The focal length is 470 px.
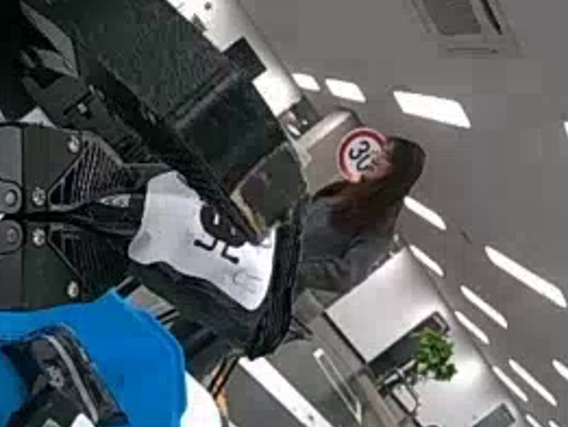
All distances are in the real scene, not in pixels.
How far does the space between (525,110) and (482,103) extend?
42.9 centimetres

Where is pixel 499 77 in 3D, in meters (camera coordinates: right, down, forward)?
(1.475, -0.933, 3.240)

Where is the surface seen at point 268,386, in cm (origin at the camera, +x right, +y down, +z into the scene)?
(-12.8, 142.8, 388.4)

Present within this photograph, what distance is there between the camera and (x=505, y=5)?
2.750m

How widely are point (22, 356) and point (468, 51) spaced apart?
3.492m

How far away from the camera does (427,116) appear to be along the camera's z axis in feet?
14.625

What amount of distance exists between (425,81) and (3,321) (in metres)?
4.097

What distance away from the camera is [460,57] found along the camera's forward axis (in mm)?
3455

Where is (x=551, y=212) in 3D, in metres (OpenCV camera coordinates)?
(2.143, -0.008, 3.790)

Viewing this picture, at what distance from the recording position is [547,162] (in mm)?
3408

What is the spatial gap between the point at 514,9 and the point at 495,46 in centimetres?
34.4

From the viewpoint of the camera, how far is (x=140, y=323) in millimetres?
582

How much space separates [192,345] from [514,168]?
320.8 centimetres

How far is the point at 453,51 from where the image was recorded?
136.22 inches

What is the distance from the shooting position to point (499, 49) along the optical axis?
119.61 inches

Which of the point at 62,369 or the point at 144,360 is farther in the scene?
the point at 144,360

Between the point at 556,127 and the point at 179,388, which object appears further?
the point at 556,127

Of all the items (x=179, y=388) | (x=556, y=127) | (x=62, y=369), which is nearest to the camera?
(x=62, y=369)

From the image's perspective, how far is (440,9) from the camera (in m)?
3.233

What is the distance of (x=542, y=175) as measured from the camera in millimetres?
3548

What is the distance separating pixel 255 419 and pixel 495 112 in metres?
2.812

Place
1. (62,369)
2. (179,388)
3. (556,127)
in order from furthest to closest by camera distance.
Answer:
(556,127), (179,388), (62,369)
